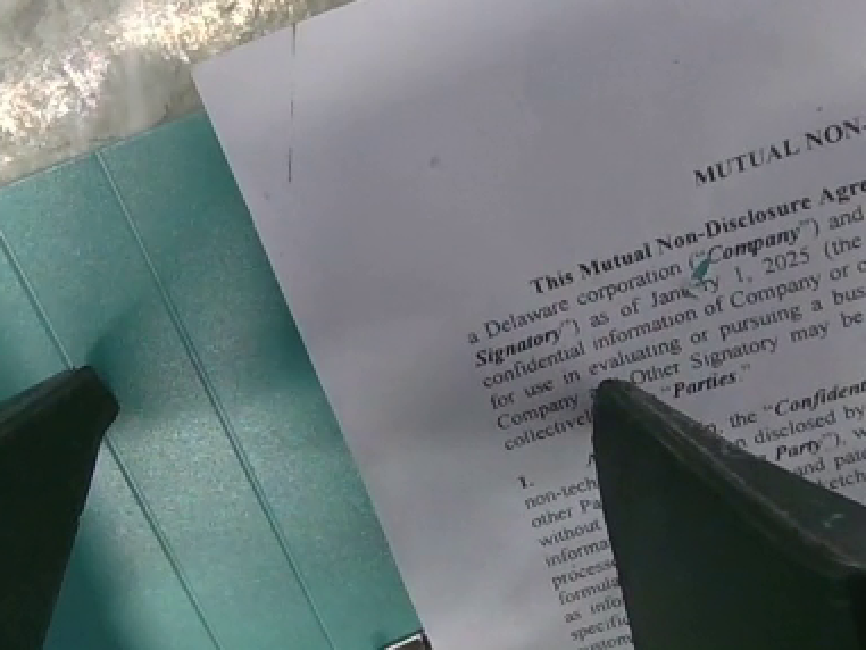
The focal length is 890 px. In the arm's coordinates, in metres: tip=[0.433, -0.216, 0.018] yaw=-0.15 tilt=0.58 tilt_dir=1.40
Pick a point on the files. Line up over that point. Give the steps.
Files: pixel (744, 260)
Spot straight below the gripper: (341, 389)
Offset right in the picture ≈ 0.064 m
Offset up in the picture ≈ 0.024 m
Picture right, in the arm's axes = (cos(yaw), sin(yaw)) = (cos(-0.15), sin(-0.15)) = (0.989, -0.149)
Picture up, in the arm's axes = (-sin(yaw), cos(yaw)) = (0.149, 0.989)
Move = offset right * picture right + offset up * picture up = 0.064 * (0.989, -0.149) + 0.024 * (0.149, 0.989) = (0.067, 0.014) m
Target = tip + move = (0.433, -0.216) + (0.067, 0.014) = (0.500, -0.202) m
Length of the move = sqrt(0.067^2 + 0.014^2) = 0.068 m
Lined up already (within 0.02 m)? 0.068 >= 0.02, so no
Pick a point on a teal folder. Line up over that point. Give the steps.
Teal folder: pixel (178, 396)
Spot straight below the gripper: (341, 389)
Offset right in the picture ≈ -0.028 m
Offset up in the picture ≈ -0.002 m
Picture right, in the arm's axes = (cos(yaw), sin(yaw)) = (cos(-0.15), sin(-0.15)) = (0.989, -0.149)
Picture up, in the arm's axes = (-sin(yaw), cos(yaw)) = (0.149, 0.989)
Move = offset right * picture right + offset up * picture up = -0.028 * (0.989, -0.149) + (-0.002) * (0.149, 0.989) = (-0.028, 0.002) m
Target = tip + move = (0.433, -0.216) + (-0.028, 0.002) = (0.405, -0.214) m
Length of the move = sqrt((-0.028)^2 + 0.002^2) = 0.028 m
Lined up already (within 0.02 m)? 0.028 >= 0.02, so no
